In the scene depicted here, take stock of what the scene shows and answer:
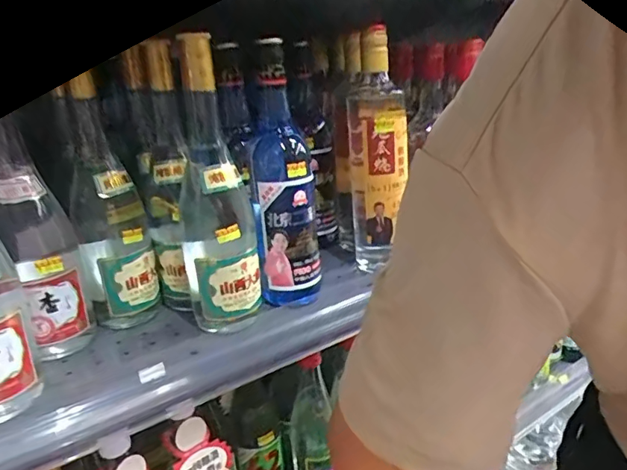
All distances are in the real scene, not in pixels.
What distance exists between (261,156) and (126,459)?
309 mm

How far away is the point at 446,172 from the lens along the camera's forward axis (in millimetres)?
228

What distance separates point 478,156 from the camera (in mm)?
207

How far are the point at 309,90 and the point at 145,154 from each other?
0.213 meters

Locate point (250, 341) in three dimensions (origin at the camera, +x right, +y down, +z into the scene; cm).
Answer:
(-6.0, 10.2, 48.6)

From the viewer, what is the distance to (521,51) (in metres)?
0.199

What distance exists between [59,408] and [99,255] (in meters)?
0.162

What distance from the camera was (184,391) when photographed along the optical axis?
0.450 m

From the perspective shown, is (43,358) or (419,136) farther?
(419,136)

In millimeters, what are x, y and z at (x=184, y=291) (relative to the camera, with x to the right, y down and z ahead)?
(-134, 59, 528)

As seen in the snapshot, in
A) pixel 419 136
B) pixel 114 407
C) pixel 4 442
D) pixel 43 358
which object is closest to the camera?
pixel 4 442

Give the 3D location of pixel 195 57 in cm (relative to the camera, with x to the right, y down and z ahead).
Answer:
(-9.6, -14.6, 41.5)

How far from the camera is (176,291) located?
529 mm

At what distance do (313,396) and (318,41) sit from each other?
1.459 ft

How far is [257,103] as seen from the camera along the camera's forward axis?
580mm

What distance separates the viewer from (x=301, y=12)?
600 millimetres

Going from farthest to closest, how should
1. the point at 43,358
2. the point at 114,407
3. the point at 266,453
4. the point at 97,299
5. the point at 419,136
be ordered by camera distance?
the point at 419,136, the point at 266,453, the point at 97,299, the point at 43,358, the point at 114,407

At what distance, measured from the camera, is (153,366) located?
17.13 inches

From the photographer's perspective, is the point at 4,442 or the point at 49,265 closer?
the point at 4,442

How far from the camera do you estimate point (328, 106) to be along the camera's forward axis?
654 mm

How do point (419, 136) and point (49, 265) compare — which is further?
point (419, 136)

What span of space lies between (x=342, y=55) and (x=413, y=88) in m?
0.118

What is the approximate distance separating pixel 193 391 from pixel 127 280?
0.126 meters
